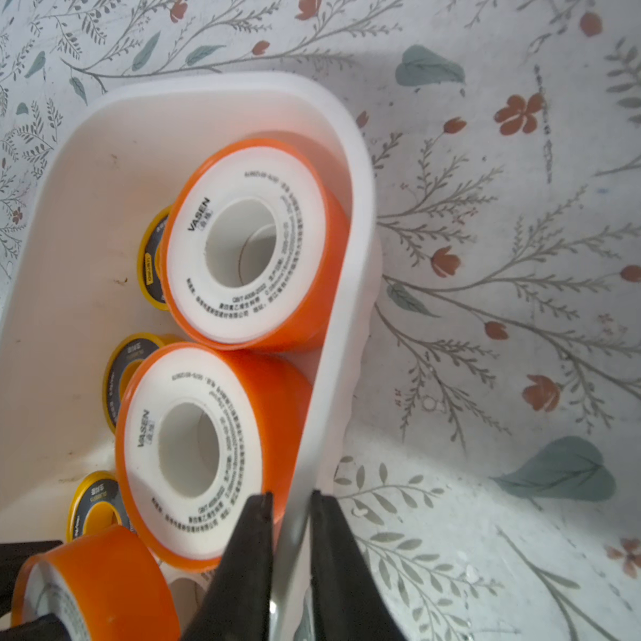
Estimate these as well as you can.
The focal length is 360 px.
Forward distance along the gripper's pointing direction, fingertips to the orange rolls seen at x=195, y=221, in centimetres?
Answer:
7.9
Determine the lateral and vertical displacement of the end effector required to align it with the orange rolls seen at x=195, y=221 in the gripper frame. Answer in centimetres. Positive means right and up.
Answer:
-3.8, 5.5
